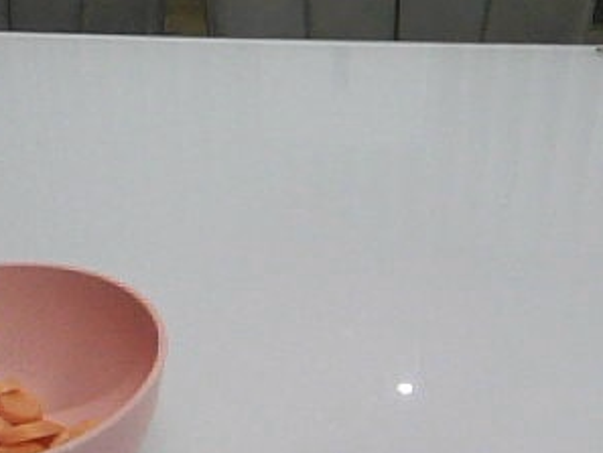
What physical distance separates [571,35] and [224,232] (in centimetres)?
67.3

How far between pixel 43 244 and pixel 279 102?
0.262m

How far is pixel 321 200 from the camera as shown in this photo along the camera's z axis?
1.953ft

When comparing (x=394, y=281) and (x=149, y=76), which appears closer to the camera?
(x=394, y=281)

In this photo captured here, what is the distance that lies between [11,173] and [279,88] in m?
0.232

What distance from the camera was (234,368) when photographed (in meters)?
0.437

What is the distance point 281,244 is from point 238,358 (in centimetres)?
11.3

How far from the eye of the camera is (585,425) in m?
0.398

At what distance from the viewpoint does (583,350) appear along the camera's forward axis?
44.6 cm

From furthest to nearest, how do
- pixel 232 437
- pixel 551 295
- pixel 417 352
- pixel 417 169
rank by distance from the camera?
pixel 417 169 > pixel 551 295 > pixel 417 352 > pixel 232 437

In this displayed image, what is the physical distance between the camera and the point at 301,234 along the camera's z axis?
21.82 inches

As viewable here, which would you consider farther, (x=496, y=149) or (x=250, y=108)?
(x=250, y=108)

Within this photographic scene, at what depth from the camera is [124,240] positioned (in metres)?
0.556

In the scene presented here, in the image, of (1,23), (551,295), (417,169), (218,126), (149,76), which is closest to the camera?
(551,295)

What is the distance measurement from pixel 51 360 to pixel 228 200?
0.730ft

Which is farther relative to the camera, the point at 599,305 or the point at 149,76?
the point at 149,76

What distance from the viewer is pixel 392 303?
0.486 meters

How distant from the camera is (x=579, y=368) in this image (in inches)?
17.05

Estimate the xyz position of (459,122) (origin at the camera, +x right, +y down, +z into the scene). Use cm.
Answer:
(11.2, -7.3, 70.7)

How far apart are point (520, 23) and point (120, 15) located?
0.465 meters

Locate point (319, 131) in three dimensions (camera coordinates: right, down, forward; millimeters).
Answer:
(13, -67, 702)

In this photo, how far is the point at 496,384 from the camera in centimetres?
42.3

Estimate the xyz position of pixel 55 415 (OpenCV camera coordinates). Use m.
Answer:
(-0.097, 0.075, 0.392)
